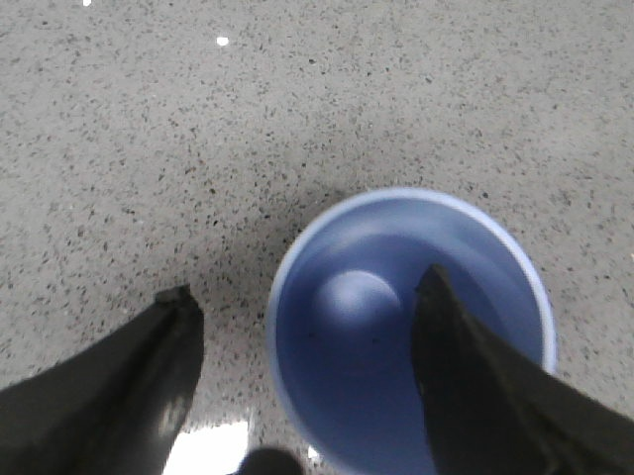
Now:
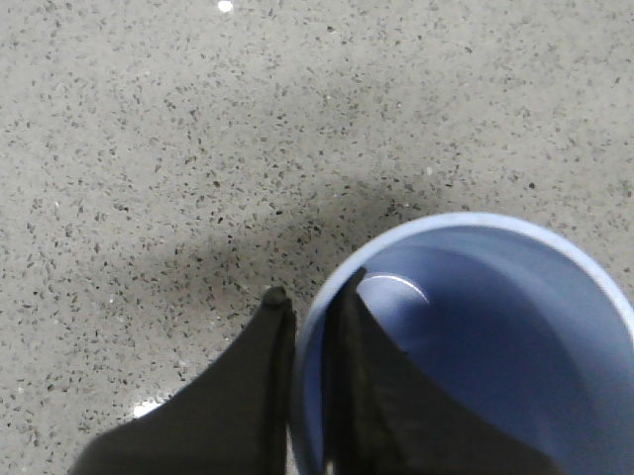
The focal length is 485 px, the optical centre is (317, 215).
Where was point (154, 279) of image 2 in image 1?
[155, 275]
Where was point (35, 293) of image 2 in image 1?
[48, 287]
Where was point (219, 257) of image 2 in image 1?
[214, 255]
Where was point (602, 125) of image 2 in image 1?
[544, 144]
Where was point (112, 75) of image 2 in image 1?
[124, 97]
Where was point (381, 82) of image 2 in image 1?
[355, 106]
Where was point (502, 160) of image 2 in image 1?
[459, 173]
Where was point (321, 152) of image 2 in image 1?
[304, 165]
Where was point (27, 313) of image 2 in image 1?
[40, 305]
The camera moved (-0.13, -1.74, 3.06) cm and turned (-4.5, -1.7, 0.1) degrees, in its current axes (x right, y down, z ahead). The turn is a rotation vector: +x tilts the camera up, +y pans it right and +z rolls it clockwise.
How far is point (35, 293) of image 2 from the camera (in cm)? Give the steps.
Same point in image 1: (48, 287)
Lens distortion: small
Corrected for the turn = (48, 287) rotated by (4.5, 1.7, -0.1) degrees = (69, 248)
Shift in y = 248 - 293 = -45 px
Pixels from centre = 248 - 215 = 33 px
Depth = (focal length * move down - pixels from centre * move ahead) / shift = (485 * (-1.74) - 33 * 3.06) / (-45) = (-843.9 - 100.98) / (-45) = -944.88 / (-45) = 21.0 cm
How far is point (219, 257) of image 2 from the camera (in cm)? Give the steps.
Same point in image 1: (214, 255)
Lens distortion: small
Corrected for the turn = (214, 255) rotated by (4.5, 1.7, -0.1) degrees = (229, 217)
Shift in y = 217 - 257 = -40 px
Pixels from centre = 217 - 215 = 2 px
Depth = (focal length * move down - pixels from centre * move ahead) / shift = (485 * (-1.74) - 2 * 3.06) / (-40) = (-843.9 - 6.12) / (-40) = -850.02 / (-40) = 21.3 cm
